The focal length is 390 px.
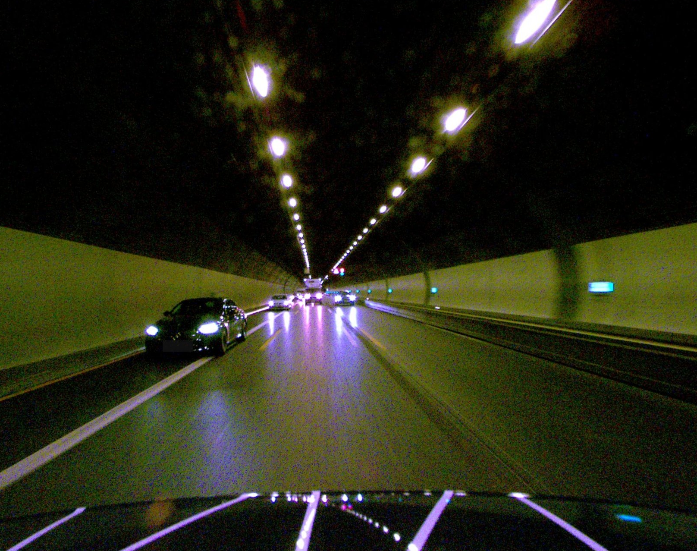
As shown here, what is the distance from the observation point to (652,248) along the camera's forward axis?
12.5 metres

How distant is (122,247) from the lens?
1250 centimetres

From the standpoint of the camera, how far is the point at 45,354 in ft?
28.7

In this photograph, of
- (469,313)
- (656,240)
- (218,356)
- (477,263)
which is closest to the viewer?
(218,356)

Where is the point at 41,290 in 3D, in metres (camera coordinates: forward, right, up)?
(9.03, -7.58, -0.36)

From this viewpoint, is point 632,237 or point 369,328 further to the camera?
point 369,328

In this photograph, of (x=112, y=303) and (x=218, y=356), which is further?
(x=112, y=303)

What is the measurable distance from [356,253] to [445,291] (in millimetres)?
28633

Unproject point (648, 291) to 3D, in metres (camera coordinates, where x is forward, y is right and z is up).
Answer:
(12.79, 9.05, -0.54)

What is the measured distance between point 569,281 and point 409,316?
7138 millimetres

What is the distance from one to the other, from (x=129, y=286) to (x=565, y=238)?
54.1 feet

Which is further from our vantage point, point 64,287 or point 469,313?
point 469,313

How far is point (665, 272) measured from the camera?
1222cm

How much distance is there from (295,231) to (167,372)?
99.0 feet

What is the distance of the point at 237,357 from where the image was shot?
9.97m

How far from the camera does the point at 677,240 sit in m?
11.6

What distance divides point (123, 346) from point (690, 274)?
16385 millimetres

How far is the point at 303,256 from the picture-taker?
2584 inches

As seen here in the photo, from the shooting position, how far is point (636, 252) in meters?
13.1

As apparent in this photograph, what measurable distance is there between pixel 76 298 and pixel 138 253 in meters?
3.62

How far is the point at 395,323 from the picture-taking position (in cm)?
1892

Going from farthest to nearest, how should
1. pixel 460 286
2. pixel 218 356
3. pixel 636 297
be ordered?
pixel 460 286 > pixel 636 297 > pixel 218 356

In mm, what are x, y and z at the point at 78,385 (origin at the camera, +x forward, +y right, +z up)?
(7043, -5216, -2112)
